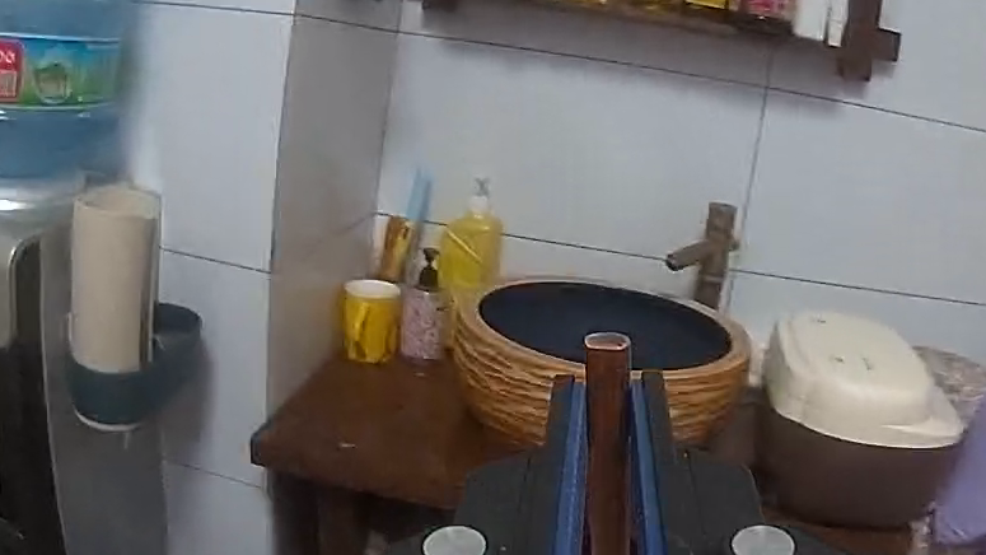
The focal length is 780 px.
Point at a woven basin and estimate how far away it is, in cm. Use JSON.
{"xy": [518, 357], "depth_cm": 84.9}
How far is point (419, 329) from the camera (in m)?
1.124
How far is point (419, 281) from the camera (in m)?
1.132
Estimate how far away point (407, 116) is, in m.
1.227
